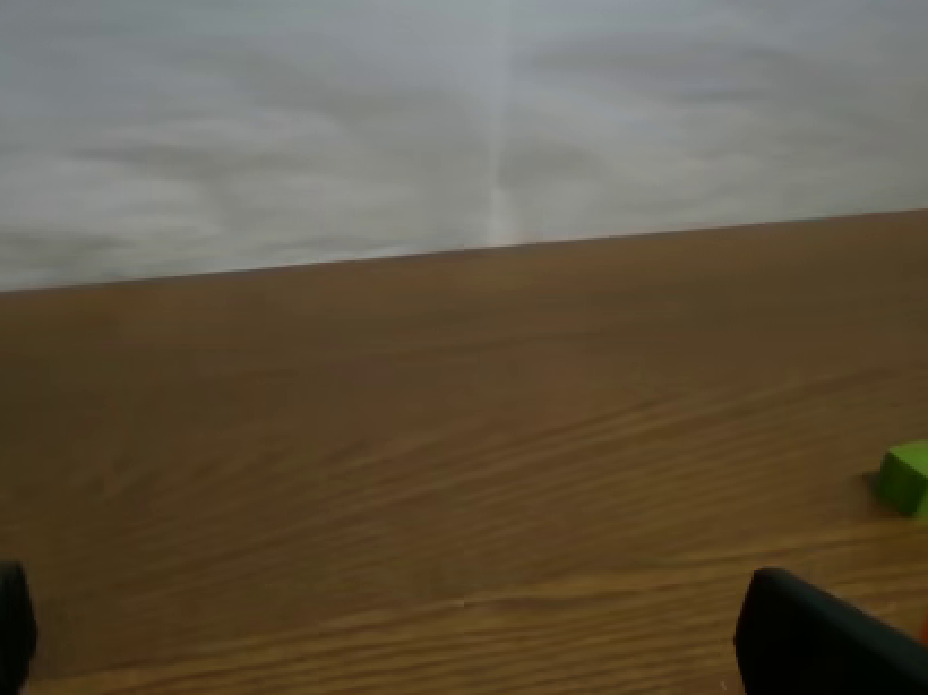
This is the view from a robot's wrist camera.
Point to the green cube, then give the depth in inches. Return JSON. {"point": [924, 476], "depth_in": 14.0}
